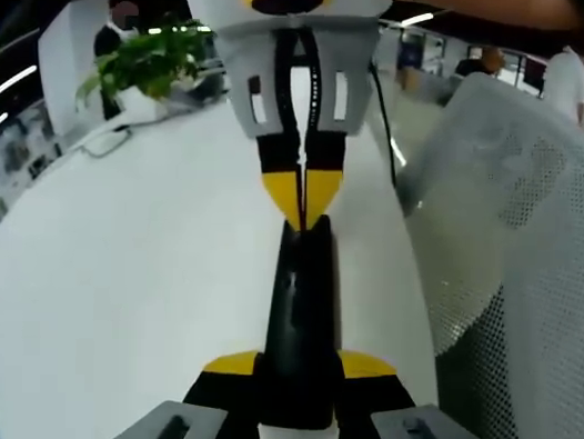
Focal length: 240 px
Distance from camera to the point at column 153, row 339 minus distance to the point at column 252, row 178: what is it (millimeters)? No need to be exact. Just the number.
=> -137
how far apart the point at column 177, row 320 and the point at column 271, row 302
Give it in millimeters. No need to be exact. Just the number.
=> 72
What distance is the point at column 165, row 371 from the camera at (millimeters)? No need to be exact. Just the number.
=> 114
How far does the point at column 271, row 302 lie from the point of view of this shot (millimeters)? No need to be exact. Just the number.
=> 145
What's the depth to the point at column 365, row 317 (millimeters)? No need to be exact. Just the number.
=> 137
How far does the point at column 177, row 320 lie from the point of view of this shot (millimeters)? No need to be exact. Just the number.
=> 143
